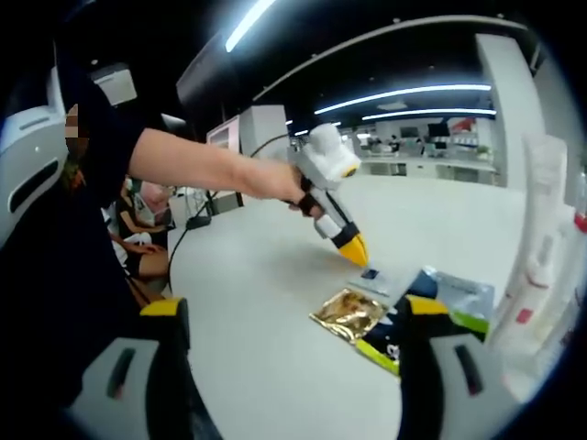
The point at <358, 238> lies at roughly 25 centimeters from the camera.
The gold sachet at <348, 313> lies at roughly 18 centimeters from the camera.
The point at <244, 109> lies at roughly 466 centimeters from the camera.
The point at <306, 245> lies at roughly 37 centimeters from the camera.
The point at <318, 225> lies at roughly 25 centimeters from the camera.
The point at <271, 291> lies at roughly 25 centimeters from the camera.
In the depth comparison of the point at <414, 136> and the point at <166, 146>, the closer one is the point at <166, 146>.
